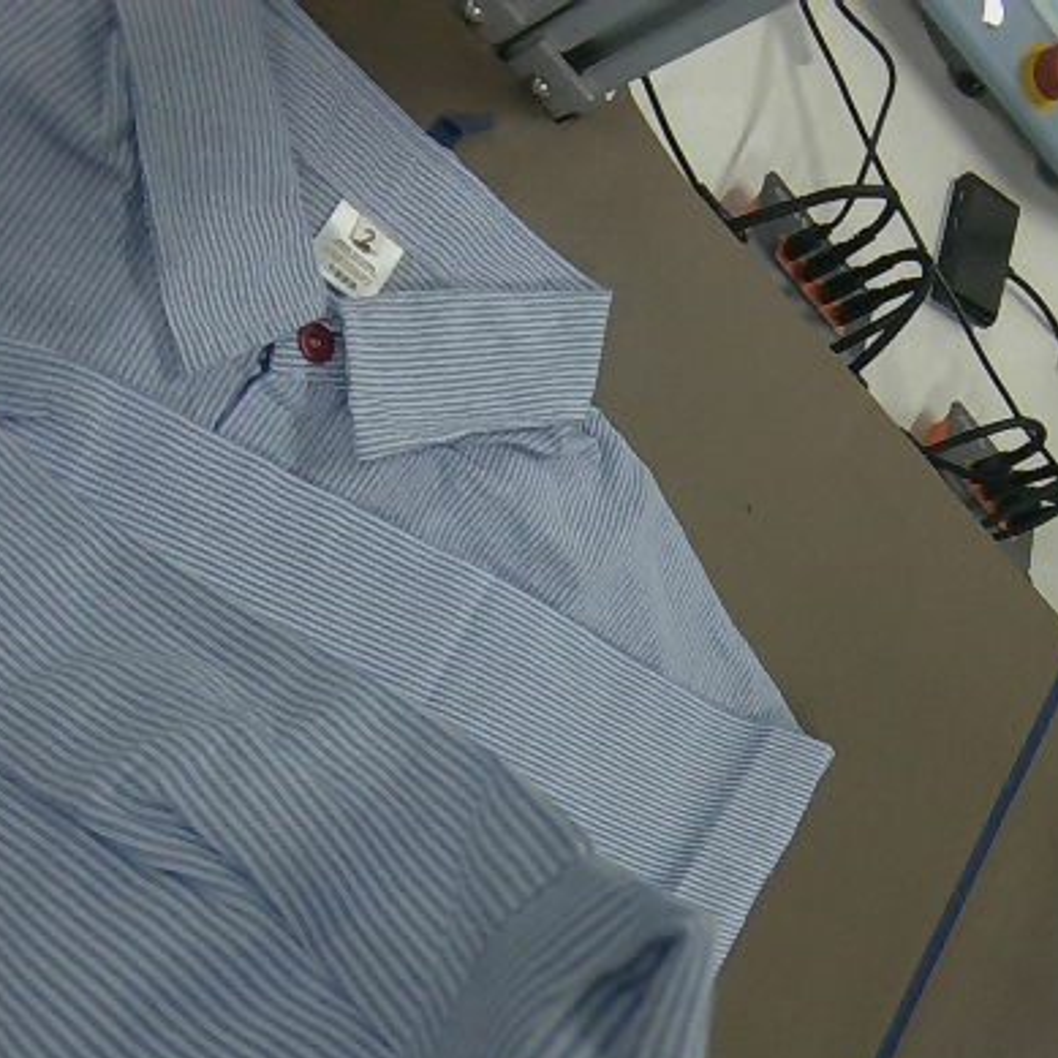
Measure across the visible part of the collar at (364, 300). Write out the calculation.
Real span ≈ 15.0 cm
Opposite edges: (137, 91), (505, 430)
Span in the image = √((505 - 137)² + (430 - 91)²) = 500 px
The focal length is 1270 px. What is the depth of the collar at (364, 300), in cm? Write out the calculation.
Depth = focal length · real span / span in the image = 1270 · 15.0 / 500 = 38.1 cm
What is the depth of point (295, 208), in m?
0.39
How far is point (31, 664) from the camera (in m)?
0.32
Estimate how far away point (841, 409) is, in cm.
52.5
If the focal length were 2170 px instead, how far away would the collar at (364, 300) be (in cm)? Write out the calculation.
Depth = focal length · real span / span in the image = 2170 · 15.0 / 500 = 65.1 cm
